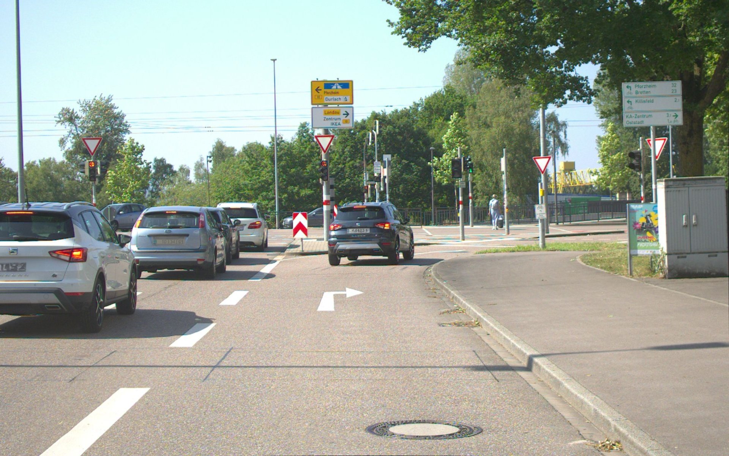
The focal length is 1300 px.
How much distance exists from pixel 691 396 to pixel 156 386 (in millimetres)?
4416

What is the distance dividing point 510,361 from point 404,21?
52.8 ft

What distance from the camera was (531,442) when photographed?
8313mm

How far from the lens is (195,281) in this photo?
25.4m

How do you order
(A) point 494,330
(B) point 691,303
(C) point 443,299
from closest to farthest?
(A) point 494,330, (B) point 691,303, (C) point 443,299

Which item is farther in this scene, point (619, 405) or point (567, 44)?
point (567, 44)

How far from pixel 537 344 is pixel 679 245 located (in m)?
8.28

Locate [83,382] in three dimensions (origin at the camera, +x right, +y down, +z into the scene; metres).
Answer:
(-2.41, 1.36, 11.24)

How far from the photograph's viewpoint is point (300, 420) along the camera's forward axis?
9357 millimetres

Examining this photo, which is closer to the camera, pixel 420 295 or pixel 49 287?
pixel 49 287

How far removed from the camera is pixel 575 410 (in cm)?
970

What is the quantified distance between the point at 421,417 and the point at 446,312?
891 cm

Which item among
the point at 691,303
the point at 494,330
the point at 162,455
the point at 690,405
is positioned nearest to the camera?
the point at 162,455

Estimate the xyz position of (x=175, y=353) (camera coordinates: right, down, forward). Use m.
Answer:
(-1.89, 1.32, 13.25)

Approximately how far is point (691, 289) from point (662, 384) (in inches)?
364

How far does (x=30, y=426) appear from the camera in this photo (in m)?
9.01

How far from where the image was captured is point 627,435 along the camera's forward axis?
820 centimetres

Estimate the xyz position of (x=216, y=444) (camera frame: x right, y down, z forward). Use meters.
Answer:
(-0.94, 1.42, 8.38)

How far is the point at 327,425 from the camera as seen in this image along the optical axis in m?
9.08

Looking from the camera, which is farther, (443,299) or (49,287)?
(443,299)

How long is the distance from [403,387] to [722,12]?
13.5 meters

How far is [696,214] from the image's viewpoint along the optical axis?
822 inches

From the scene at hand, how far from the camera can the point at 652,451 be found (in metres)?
7.62
